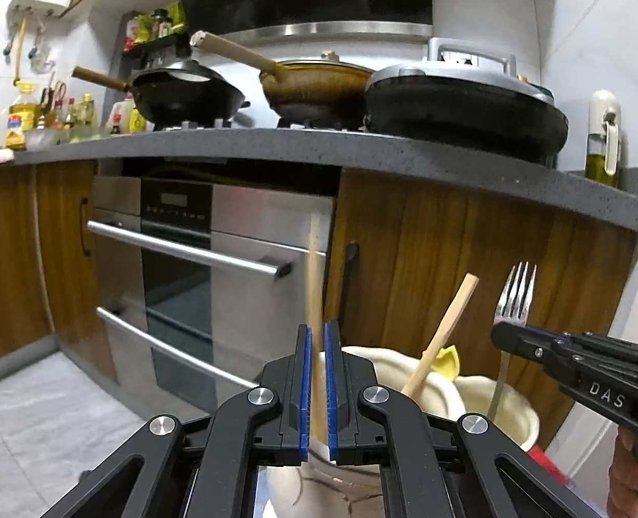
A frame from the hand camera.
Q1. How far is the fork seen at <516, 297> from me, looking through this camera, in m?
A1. 0.184 m

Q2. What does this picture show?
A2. A black two-jawed gripper reaches towards utensils in cream containers in a kitchen, with pans on the counter and a steel oven behind.

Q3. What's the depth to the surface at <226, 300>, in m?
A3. 0.524 m

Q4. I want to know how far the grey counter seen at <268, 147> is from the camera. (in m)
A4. 0.403 m

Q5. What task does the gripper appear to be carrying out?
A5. Handling utensils in a holder

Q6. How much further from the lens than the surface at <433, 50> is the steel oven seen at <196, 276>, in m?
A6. 0.171 m

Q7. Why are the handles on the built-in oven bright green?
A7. They aren't green; the oven's handles are silver.

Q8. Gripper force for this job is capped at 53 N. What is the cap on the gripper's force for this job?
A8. The gripper force is capped at 53 N.

